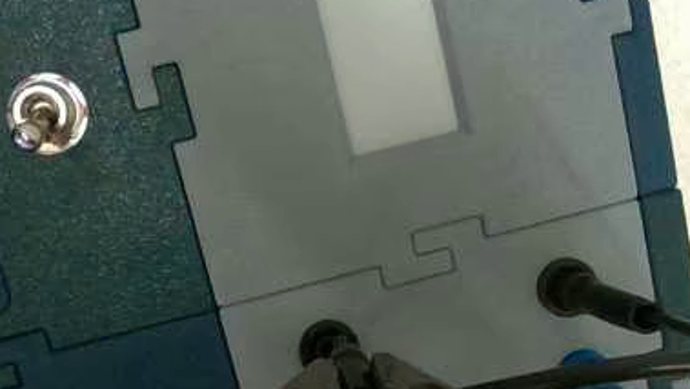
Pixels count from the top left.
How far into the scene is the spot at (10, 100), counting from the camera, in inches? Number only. 6.2
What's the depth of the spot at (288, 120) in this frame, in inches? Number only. 6.6
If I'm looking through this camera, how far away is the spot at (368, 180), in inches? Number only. 6.7
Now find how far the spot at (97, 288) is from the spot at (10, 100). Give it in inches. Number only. 1.7
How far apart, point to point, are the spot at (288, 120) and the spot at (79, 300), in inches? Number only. 2.4
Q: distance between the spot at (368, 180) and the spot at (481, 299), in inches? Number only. 1.5
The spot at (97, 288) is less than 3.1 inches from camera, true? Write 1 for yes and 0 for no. 0
